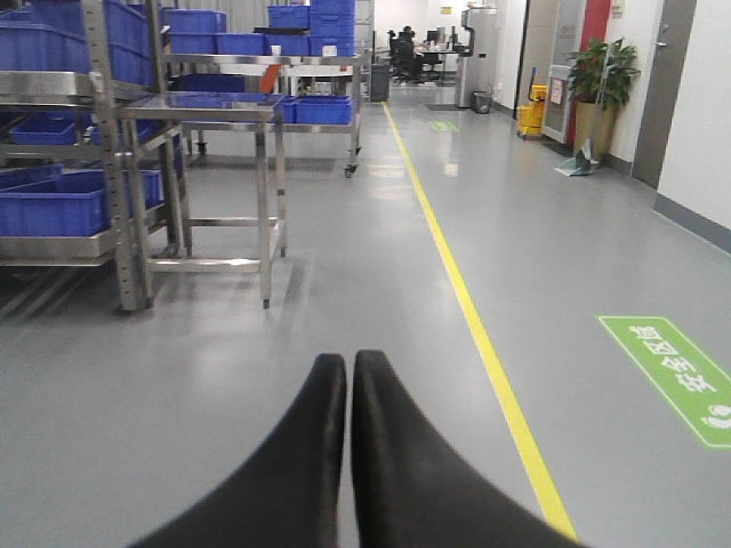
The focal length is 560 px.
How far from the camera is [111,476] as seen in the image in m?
1.37

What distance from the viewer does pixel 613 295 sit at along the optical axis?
240.4 cm

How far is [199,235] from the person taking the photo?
3024 mm

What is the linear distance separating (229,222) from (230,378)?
3.572 ft

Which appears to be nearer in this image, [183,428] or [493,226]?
[183,428]

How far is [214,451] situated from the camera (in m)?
1.46

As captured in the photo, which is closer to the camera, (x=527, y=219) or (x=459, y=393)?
(x=459, y=393)

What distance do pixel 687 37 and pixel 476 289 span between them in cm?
262.4

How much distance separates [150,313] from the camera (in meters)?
2.18

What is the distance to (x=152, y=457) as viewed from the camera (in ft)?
4.72

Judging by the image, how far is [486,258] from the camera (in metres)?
2.78

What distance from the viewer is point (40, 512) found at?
126.6 cm

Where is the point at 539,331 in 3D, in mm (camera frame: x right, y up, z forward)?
(690, -306, 2091)

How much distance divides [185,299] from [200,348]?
41.7 centimetres

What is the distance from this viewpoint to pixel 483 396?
1.71 meters

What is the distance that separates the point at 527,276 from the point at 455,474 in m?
2.62

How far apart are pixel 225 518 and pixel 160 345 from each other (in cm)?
202.0

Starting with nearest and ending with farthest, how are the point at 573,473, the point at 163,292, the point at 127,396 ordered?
1. the point at 573,473
2. the point at 127,396
3. the point at 163,292

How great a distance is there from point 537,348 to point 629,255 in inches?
47.59

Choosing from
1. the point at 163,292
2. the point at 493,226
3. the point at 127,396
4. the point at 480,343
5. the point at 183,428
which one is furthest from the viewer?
the point at 493,226

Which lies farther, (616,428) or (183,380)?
(183,380)

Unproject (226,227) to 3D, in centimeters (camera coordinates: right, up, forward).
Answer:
(-70.1, 11.8, 315.4)

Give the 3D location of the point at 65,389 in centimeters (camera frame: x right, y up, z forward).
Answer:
(-85.8, -42.3, 170.5)
